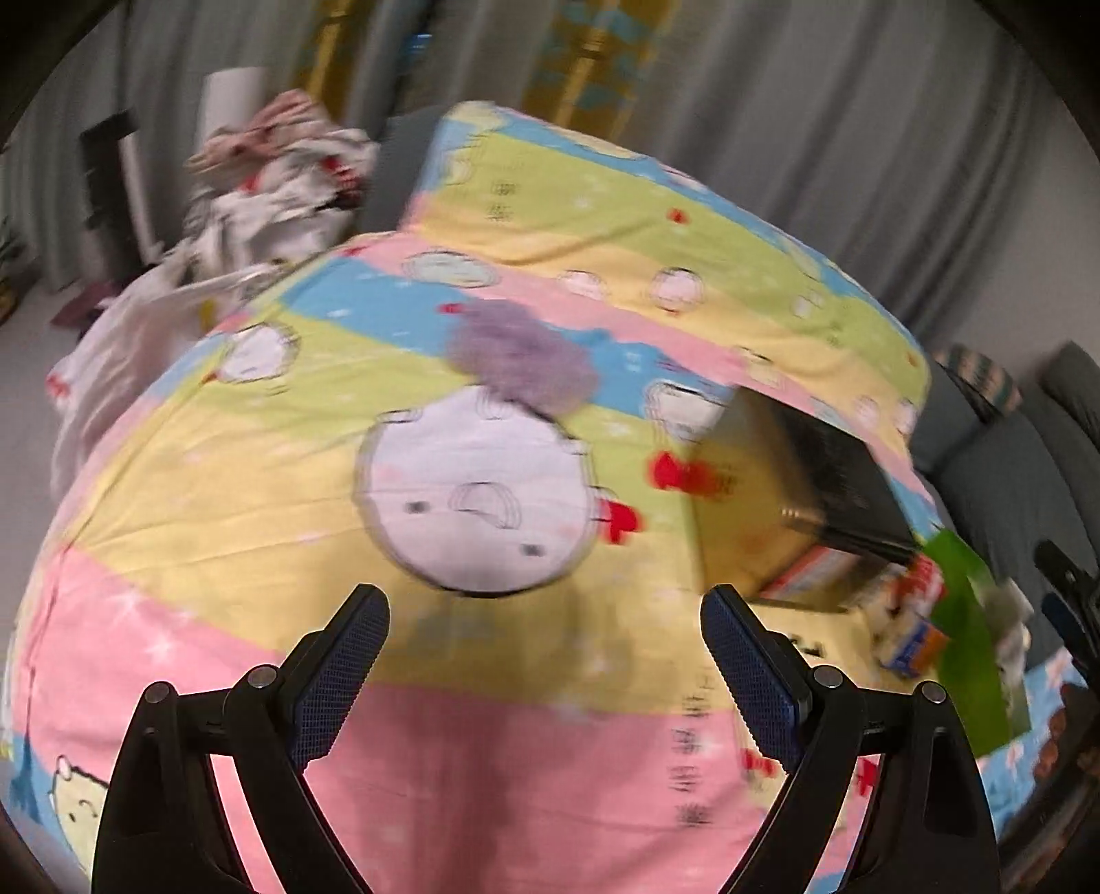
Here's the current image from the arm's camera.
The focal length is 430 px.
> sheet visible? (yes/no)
yes
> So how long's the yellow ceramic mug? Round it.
not in the image
